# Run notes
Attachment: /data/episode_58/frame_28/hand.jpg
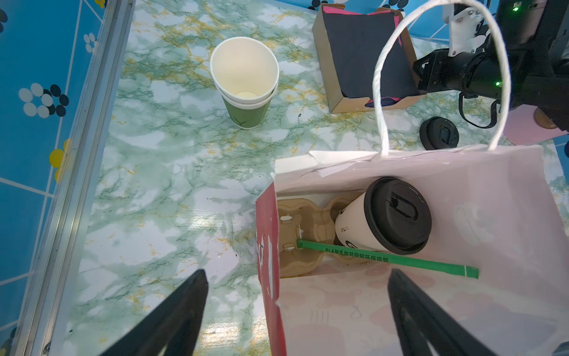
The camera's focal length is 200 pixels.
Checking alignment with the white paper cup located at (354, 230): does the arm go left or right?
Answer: right
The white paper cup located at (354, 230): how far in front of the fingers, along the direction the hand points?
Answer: around 14.3cm
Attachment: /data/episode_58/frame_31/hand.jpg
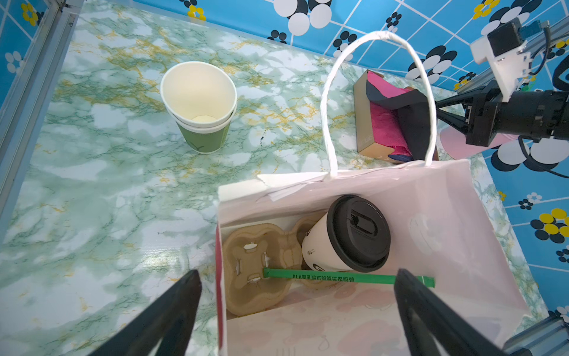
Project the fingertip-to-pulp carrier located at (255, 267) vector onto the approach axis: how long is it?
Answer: around 14.9cm
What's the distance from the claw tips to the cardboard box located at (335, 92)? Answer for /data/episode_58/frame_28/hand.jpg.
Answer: around 36.8cm
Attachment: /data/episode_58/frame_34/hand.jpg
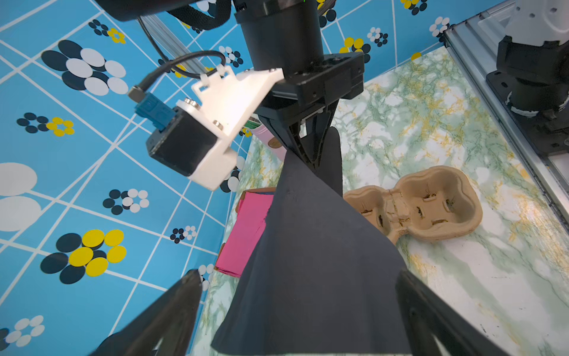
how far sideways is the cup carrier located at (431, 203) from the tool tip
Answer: right: 23.7cm
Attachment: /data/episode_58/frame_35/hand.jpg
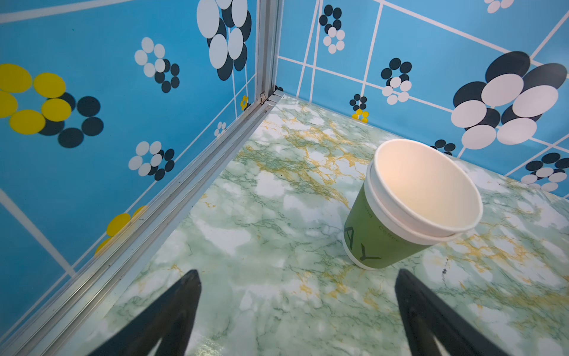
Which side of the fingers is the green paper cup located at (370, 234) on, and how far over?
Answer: right: 7.2cm
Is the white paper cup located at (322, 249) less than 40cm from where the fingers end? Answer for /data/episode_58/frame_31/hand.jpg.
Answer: yes
